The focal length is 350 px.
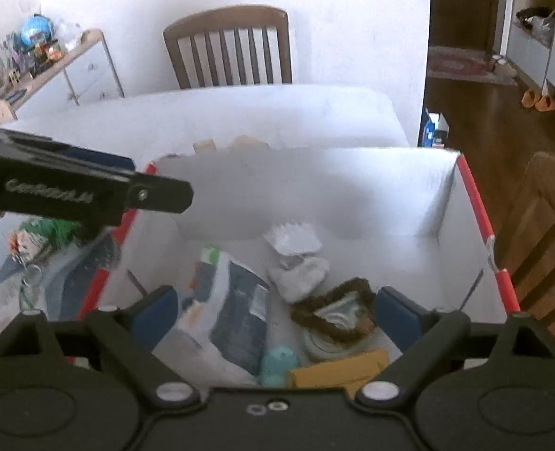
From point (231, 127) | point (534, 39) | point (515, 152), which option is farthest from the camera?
point (534, 39)

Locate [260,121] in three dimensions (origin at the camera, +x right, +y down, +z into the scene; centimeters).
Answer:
(-2.7, -16.2, 53.1)

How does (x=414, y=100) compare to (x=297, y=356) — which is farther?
(x=414, y=100)

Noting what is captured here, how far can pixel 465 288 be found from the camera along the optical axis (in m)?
0.246

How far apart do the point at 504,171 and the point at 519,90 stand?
3.614ft

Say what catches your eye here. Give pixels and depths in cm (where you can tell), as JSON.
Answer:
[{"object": "printed packet", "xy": [235, 312], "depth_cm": 26.2}, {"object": "open white cardboard box", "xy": [446, 190], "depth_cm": 29.2}, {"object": "brown woven ring", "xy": [333, 307]}, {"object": "slatted wooden chair", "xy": [239, 20], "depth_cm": 105.3}]

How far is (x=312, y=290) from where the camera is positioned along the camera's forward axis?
292 millimetres

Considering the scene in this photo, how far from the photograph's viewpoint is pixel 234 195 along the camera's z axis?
1.068ft

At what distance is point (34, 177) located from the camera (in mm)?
102

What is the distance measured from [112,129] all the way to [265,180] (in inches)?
17.07

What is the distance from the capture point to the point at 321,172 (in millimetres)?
298

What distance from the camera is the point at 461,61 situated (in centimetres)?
226.2

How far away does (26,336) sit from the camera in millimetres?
69

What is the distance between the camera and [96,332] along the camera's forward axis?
0.249ft

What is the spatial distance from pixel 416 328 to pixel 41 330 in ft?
0.342

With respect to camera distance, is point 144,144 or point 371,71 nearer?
point 144,144

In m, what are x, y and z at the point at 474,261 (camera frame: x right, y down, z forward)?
(0.146, 0.028, 0.230)

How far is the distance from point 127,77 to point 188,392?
1.560m
